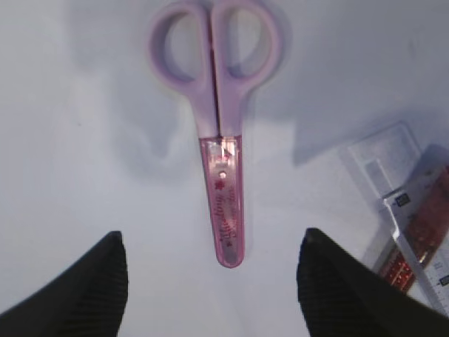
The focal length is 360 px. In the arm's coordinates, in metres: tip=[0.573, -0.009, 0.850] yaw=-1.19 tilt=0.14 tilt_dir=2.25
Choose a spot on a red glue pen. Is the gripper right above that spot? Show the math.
Red glue pen: at (400, 272)
Going straight down, the gripper lands at: (222, 173)
Offset right in the image ≈ 0.082 m
Offset up in the image ≈ -0.042 m
Image right, in the arm's axes = (cos(yaw), sin(yaw)) = (cos(-1.19), sin(-1.19)) = (0.372, -0.928)
Image up, in the arm's axes = (-sin(yaw), cos(yaw)) = (0.928, 0.372)
Move = offset right × image right + offset up × image up = 0.082 × (0.372, -0.928) + (-0.042) × (0.928, 0.372) = (-0.008, -0.092) m
Goal = tip + move = (0.573, -0.009) + (-0.008, -0.092) = (0.565, -0.101) m
Distance to move = √((-0.008)² + (-0.092)²) = 0.092 m
Lined up (within 0.02 m)? 0.092 ≥ 0.02, so no
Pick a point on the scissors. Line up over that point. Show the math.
Scissors: at (217, 119)
Going straight down, the gripper lands at: (222, 173)
Offset right in the image ≈ -0.002 m
Offset up in the image ≈ 0.024 m
Image right, in the arm's axes = (cos(yaw), sin(yaw)) = (cos(-1.19), sin(-1.19)) = (0.372, -0.928)
Image up, in the arm's axes = (-sin(yaw), cos(yaw)) = (0.928, 0.372)
Move = offset right × image right + offset up × image up = -0.002 × (0.372, -0.928) + 0.024 × (0.928, 0.372) = (0.022, 0.011) m
Goal = tip + move = (0.573, -0.009) + (0.022, 0.011) = (0.595, 0.002) m
Distance to move = √(0.022² + 0.011²) = 0.025 m
Lined up before moving (within 0.02 m)? 0.025 ≥ 0.02, so no
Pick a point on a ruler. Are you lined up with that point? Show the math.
Ruler: at (404, 204)
Going straight down, the gripper lands at: (222, 173)
Offset right in the image ≈ 0.075 m
Offset up in the image ≈ -0.004 m
Image right, in the arm's axes = (cos(yaw), sin(yaw)) = (cos(-1.19), sin(-1.19)) = (0.372, -0.928)
Image up, in the arm's axes = (-sin(yaw), cos(yaw)) = (0.928, 0.372)
Move = offset right × image right + offset up × image up = 0.075 × (0.372, -0.928) + (-0.004) × (0.928, 0.372) = (0.024, -0.071) m
Goal = tip + move = (0.573, -0.009) + (0.024, -0.071) = (0.597, -0.080) m
Distance to move = √(0.024² + (-0.071)²) = 0.075 m
Lined up (within 0.02 m)? 0.075 ≥ 0.02, so no
